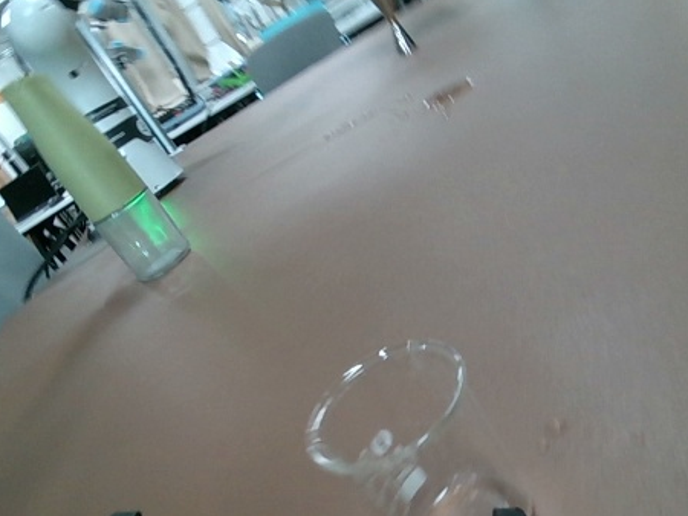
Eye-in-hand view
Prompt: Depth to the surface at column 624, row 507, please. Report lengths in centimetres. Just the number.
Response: 16.6

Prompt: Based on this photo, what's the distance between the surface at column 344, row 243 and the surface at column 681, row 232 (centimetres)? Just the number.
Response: 25.0

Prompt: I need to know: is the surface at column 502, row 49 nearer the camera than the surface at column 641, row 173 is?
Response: no

